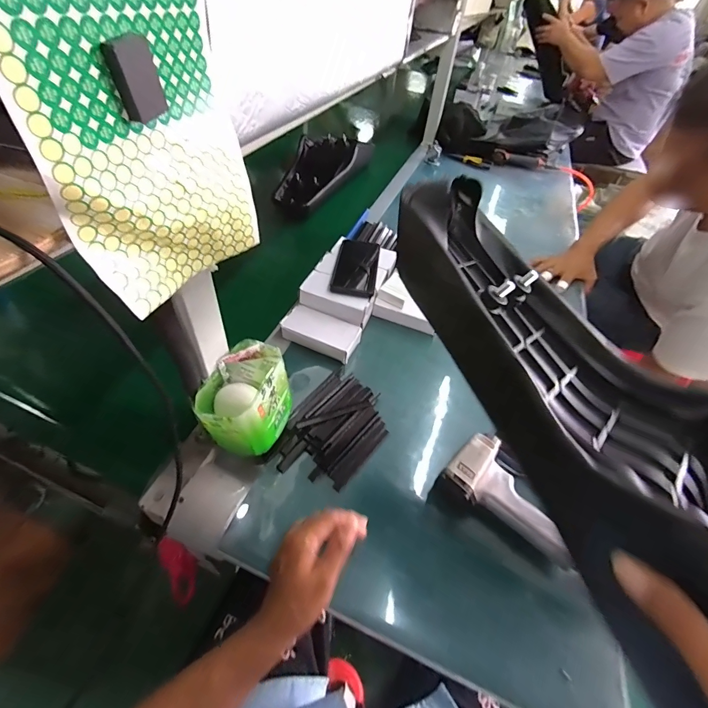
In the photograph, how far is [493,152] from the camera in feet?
4.20

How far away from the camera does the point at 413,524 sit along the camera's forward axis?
20.10 inches

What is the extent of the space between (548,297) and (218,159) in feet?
1.00

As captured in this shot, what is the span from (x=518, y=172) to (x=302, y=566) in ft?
4.60

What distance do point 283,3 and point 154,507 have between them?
675 mm

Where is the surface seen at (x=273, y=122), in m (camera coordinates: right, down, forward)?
(-0.088, -0.251, 0.377)

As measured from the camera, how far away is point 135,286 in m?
0.26

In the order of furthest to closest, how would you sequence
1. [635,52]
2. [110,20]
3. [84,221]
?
[635,52] > [84,221] > [110,20]

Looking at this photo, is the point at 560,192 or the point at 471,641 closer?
the point at 471,641

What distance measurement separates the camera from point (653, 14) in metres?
1.60

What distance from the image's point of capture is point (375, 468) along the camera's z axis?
54.7 cm

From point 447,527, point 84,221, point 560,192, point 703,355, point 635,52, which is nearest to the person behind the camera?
point 84,221

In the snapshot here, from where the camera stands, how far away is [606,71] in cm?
178.5

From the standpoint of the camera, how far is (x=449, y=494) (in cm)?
49.8

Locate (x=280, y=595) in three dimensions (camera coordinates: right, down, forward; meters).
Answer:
(-0.068, 0.218, 0.341)

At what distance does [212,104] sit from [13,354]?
757 mm

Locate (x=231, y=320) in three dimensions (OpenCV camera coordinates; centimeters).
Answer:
(-37.5, -10.5, 109.1)

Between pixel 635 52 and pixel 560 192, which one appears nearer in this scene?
pixel 560 192

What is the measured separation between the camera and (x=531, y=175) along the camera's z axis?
1261 millimetres

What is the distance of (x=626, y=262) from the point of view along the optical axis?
103.4 centimetres

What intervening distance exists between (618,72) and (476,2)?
2.834ft

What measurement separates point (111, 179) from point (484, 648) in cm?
55.4

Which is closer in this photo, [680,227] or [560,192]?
[680,227]
